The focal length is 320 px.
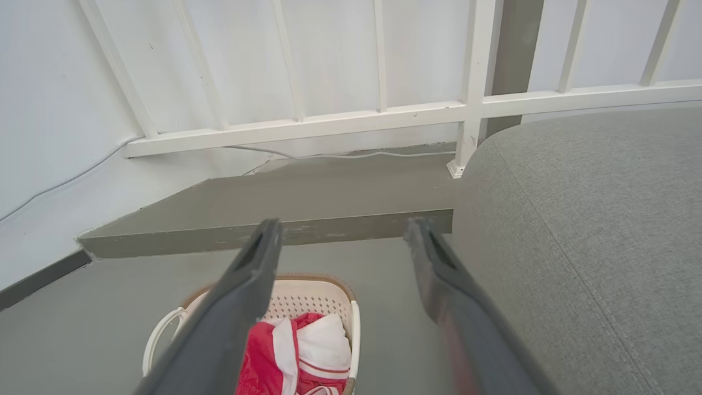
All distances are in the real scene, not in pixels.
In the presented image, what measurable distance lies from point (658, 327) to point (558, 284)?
0.221 ft

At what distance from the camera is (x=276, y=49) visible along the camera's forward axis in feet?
2.83

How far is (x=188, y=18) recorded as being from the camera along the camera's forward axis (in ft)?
2.00

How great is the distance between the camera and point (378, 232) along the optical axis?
0.74m

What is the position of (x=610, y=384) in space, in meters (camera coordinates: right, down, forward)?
(0.162, 0.117, 0.197)

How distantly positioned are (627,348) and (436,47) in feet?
2.75

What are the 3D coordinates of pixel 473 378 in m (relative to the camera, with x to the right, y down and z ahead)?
(0.025, 0.037, 0.064)

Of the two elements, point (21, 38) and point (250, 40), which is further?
point (250, 40)

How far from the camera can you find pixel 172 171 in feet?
2.83

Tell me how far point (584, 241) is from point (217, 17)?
0.92 m

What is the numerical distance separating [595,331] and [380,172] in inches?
26.02

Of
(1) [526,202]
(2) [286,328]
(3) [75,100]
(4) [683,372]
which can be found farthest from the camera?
(3) [75,100]

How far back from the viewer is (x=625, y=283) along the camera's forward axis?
22.7 centimetres

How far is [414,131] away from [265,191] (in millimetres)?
480

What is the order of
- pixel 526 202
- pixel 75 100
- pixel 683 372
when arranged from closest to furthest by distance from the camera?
pixel 683 372, pixel 526 202, pixel 75 100

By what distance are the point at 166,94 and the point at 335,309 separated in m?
0.68

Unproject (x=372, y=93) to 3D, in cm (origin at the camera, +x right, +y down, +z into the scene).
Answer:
(6.4, -30.2, 93.5)

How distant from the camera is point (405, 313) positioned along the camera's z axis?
581mm

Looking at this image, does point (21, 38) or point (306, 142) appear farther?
point (306, 142)

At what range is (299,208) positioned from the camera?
762 millimetres

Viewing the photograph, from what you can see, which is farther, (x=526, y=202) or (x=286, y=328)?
(x=286, y=328)

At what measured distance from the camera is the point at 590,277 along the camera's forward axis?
24.4 cm

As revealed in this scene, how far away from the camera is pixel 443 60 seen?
892 millimetres
